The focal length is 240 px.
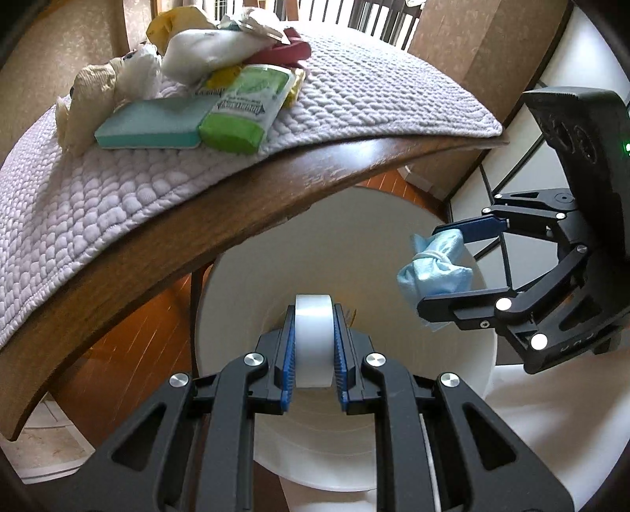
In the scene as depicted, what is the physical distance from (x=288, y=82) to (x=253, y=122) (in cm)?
4.1

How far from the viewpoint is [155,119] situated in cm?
10.7

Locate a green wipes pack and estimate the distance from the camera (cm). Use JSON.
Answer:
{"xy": [244, 110], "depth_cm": 10.7}

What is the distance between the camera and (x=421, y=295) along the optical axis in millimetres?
110

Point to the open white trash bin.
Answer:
(236, 284)

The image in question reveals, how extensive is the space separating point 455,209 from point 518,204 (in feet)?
4.53

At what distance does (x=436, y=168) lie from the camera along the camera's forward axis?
122.8cm

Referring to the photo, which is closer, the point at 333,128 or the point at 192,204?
the point at 192,204

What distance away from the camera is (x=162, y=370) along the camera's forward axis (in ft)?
2.47

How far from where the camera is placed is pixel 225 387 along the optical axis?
0.192 feet

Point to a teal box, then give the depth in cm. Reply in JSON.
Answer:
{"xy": [154, 126], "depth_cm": 10.4}

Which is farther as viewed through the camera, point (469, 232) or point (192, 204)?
point (469, 232)

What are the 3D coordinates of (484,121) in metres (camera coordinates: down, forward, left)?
(-0.171, 0.210, -0.216)

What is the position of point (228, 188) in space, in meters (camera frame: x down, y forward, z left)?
(-0.035, 0.112, 0.042)

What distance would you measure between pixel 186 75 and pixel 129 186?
3.98 inches

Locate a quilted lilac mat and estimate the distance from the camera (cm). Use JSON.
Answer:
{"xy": [354, 99], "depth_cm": 16.0}

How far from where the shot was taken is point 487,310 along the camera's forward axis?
8.5cm

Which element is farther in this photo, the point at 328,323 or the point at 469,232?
the point at 469,232

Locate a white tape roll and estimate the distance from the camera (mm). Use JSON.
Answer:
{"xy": [314, 341], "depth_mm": 90}

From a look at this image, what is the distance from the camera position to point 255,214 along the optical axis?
10.9cm

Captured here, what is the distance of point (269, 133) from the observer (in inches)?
4.97
